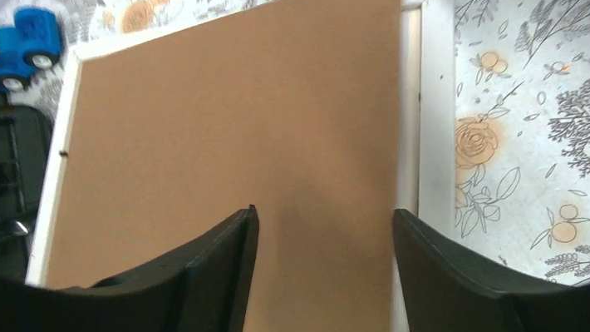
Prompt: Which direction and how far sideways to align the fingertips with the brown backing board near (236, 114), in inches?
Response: left 2.4 in

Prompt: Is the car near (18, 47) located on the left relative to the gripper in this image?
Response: yes

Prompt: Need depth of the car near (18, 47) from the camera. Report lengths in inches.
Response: 14.0 in

